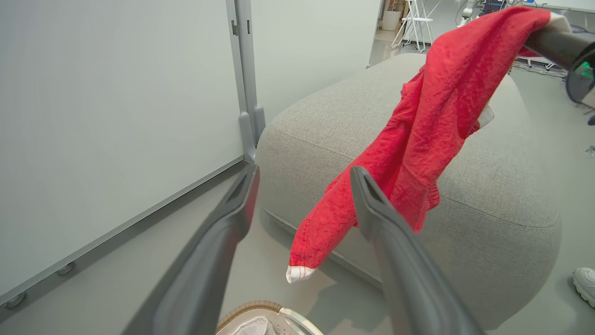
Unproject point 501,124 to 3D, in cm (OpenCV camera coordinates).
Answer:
(42.1, -7.1, 45.3)

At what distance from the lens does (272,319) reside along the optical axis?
0.370 meters

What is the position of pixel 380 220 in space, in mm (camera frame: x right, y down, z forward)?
(28, 21, 77)

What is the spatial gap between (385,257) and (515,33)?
22.0 cm

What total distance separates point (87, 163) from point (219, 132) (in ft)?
1.088

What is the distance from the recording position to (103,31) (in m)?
0.400

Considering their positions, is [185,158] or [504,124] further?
[185,158]

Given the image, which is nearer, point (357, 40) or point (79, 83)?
point (79, 83)

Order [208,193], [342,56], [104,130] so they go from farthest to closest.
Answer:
[342,56]
[208,193]
[104,130]

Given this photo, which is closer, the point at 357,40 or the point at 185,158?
the point at 185,158

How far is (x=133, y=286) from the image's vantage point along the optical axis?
50.4cm

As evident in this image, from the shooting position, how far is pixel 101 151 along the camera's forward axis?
46.7cm

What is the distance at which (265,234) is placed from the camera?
64.0 cm

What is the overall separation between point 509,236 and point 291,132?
1.240 feet

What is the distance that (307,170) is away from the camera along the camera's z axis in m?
0.430

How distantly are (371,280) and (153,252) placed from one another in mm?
543

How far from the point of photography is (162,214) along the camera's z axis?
2.230ft

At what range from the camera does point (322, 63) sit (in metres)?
1.024

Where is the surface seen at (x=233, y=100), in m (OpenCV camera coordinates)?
(-0.202, -0.183, 0.705)

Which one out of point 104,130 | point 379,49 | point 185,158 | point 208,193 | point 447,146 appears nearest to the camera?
point 447,146

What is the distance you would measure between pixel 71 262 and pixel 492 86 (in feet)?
2.835

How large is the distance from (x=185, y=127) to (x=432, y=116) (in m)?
0.591

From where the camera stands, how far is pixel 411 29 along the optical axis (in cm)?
349.6
